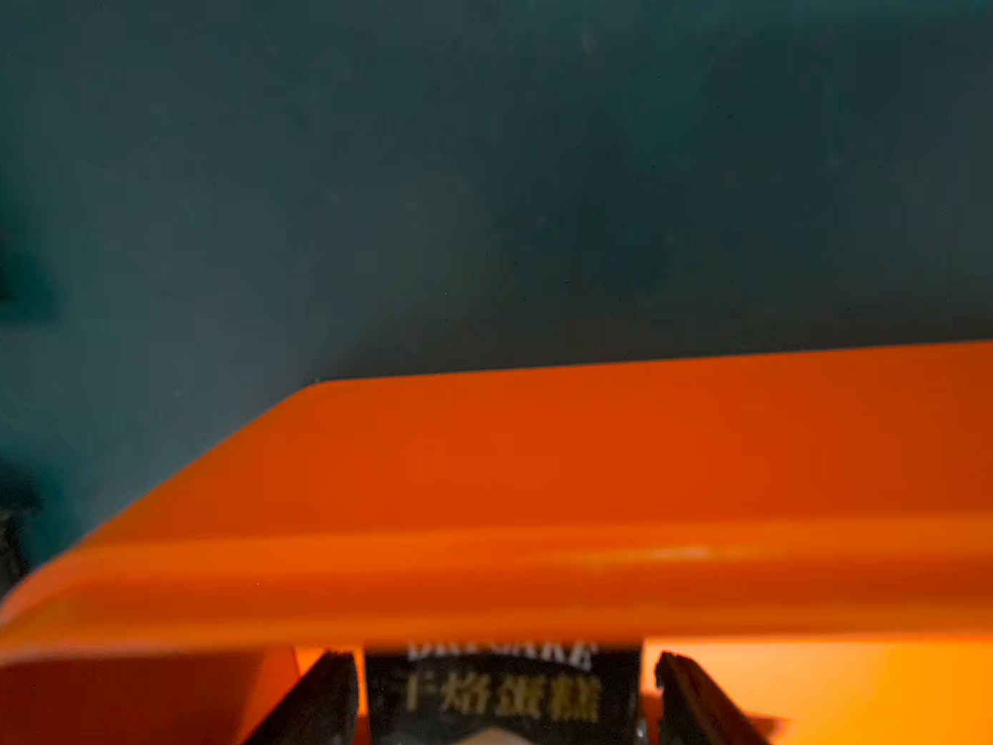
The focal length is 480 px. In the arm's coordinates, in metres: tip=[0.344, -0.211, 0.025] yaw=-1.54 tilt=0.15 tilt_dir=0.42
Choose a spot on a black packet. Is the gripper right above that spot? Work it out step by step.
Black packet: at (502, 725)
Spot straight below the gripper: (512, 641)
Gap right in the image ~ 0.001 m
Gap up in the image ~ 0.020 m (measured in the arm's xy plane; from this camera angle, the point appears below the landing spot)
Image right, in the arm's axes = (cos(yaw), sin(yaw)) = (cos(-1.54), sin(-1.54)) = (0.031, -1.000)
Image up, in the arm's axes = (-sin(yaw), cos(yaw)) = (1.000, 0.031)
Move = gap right * image right + gap up * image up = 0.001 * (0.031, -1.000) + 0.020 * (1.000, 0.031) = (0.020, 0.000) m
Target = tip + move = (0.344, -0.211) + (0.020, 0.000) = (0.364, -0.211) m
Length of the move = sqrt(0.020**2 + 0.000**2) = 0.02000 m
Lined up (within 0.02 m)? 0.02000 >= 0.02, so no
